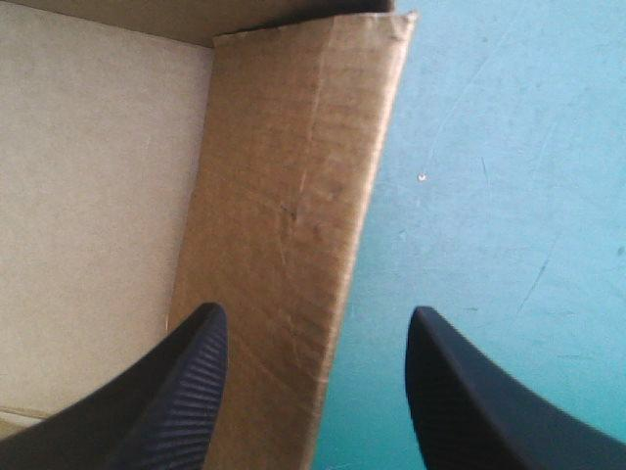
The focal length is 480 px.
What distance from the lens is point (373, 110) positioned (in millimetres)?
106

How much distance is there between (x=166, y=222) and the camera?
0.708 ft

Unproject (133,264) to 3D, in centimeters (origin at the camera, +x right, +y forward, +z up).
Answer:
(-8.0, 21.8, -2.4)

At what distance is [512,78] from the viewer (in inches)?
8.52

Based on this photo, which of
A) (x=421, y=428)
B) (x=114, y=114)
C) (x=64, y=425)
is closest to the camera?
(x=64, y=425)

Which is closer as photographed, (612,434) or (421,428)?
(421,428)

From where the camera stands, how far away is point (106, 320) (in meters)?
0.221

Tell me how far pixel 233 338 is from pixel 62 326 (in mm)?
111

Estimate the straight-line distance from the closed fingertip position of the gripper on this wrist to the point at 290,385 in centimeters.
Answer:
1.4

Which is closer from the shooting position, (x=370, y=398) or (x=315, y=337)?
(x=315, y=337)

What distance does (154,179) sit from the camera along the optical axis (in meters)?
0.212

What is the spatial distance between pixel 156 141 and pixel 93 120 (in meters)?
0.027

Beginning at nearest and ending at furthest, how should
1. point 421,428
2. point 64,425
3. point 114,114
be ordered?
point 64,425 → point 421,428 → point 114,114

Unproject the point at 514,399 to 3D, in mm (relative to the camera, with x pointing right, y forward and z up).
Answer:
(33, 80, -30)

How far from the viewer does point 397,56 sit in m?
0.104

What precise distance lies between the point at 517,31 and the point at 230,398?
0.622 ft

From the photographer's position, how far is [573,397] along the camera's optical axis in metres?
0.238

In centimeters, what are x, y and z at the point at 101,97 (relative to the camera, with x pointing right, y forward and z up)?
(-8.9, 20.6, 4.9)

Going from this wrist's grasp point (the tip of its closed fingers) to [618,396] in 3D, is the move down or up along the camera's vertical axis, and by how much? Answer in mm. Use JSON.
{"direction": "down", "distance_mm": 58}

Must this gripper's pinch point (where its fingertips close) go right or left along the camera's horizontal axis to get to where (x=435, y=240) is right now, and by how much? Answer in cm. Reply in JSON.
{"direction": "right", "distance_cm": 5.6}

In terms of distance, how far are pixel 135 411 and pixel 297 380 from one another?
55 mm

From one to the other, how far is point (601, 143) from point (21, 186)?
25.8 centimetres

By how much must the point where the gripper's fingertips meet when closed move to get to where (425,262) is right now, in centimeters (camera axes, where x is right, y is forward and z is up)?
(5.2, 10.4, 0.8)

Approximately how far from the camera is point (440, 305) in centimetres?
22.9

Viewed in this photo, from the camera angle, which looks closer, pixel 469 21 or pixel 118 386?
pixel 118 386

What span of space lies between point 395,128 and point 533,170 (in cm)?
6.7

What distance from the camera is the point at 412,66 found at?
0.213 metres
